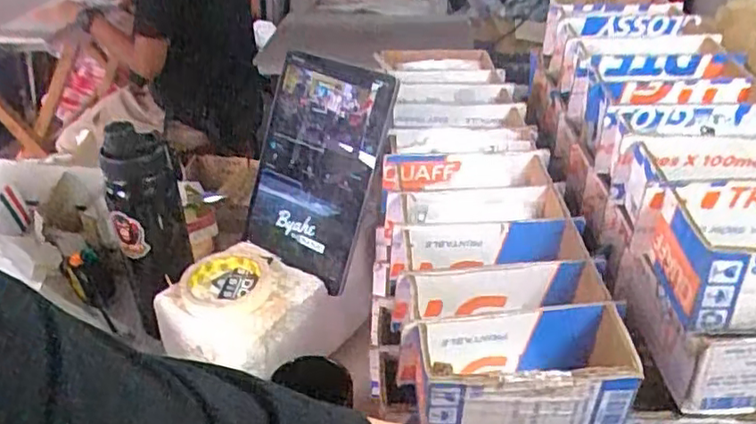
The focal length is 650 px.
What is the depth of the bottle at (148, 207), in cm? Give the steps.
Opposite edges: (126, 121), (156, 293)
Physical size ≈ 19.2 cm
Apparent size = √((156 − 126)² + (293 − 121)²) = 175 px
Depth = focal length × physical size / apparent size = 650 × 19.2 / 175 = 71.3 cm
